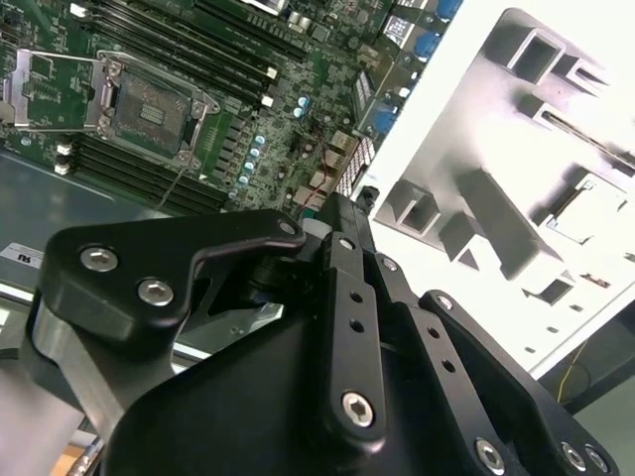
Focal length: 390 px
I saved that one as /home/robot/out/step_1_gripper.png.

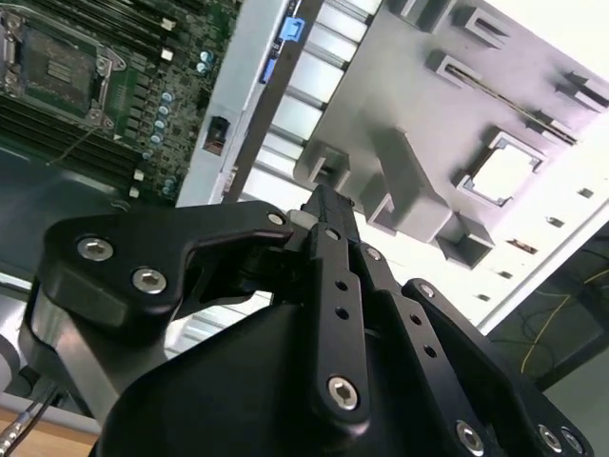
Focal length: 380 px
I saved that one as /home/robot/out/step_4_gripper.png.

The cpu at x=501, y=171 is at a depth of 34.9 cm.
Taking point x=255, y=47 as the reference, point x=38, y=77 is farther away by 15.3 cm.
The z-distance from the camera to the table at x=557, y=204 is 38.7 cm.
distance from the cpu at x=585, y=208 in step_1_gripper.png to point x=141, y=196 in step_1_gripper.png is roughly 42.0 cm
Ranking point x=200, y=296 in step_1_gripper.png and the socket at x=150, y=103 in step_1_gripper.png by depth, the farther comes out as the socket at x=150, y=103 in step_1_gripper.png.
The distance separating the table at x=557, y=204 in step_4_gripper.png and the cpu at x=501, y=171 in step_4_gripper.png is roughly 9.2 cm.
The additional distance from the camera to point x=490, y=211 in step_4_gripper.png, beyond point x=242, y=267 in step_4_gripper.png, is 28.2 cm.
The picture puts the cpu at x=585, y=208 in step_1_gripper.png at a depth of 36.3 cm.
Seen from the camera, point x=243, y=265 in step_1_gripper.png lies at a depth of 10.2 cm.
